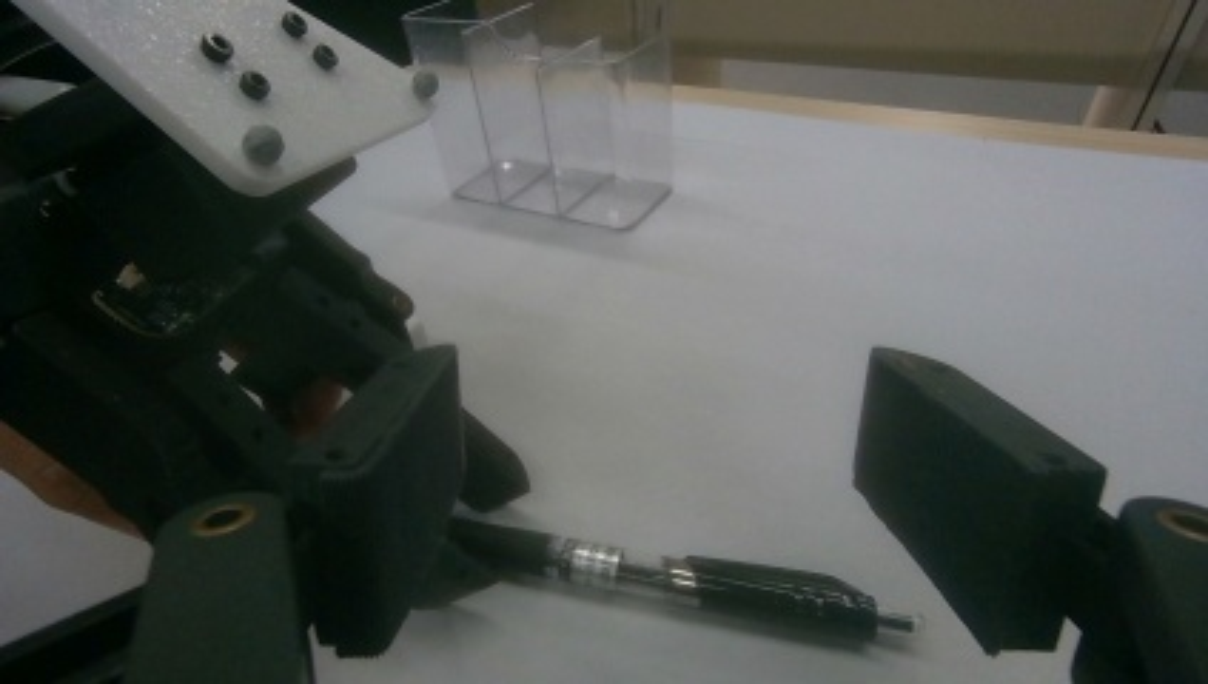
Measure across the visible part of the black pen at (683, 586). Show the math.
Actual span: about 1.3 cm
Edge pixels: (681, 603), (689, 556)
Apparent span = sqrt((689 - 681)^2 + (603 - 556)^2) = 48 px
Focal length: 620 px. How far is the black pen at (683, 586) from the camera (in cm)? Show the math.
Distance = focal length * actual span / apparent span = 620 * 1.3 / 48 = 16.8 cm
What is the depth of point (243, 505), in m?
0.063
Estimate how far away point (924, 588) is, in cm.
16.5
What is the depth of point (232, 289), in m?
0.141
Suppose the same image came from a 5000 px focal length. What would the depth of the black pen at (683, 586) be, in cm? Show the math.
Distance = focal length * actual span / apparent span = 5000 * 1.3 / 48 = 135.4 cm
